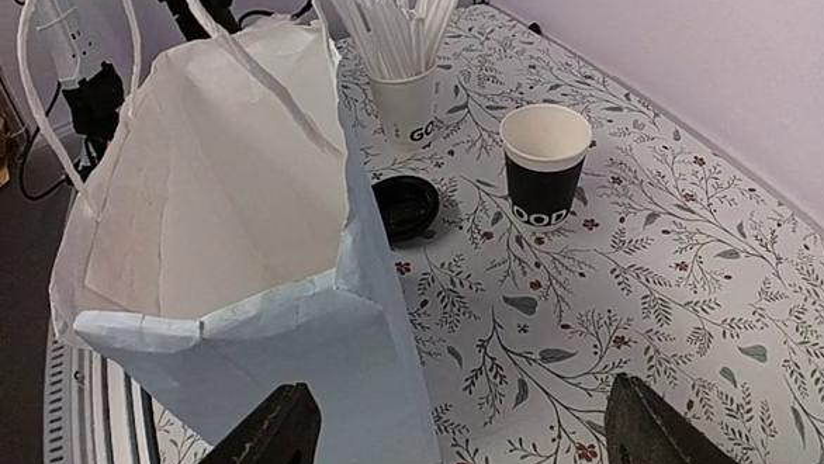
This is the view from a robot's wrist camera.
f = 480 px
Horizontally speaking, is the black lid right of the tool tip? True or false?
False.
Looking down the gripper's axis, how far ahead of the tips is the black lid? Measure in cm. Tell me briefly.
Close to 39.4 cm.
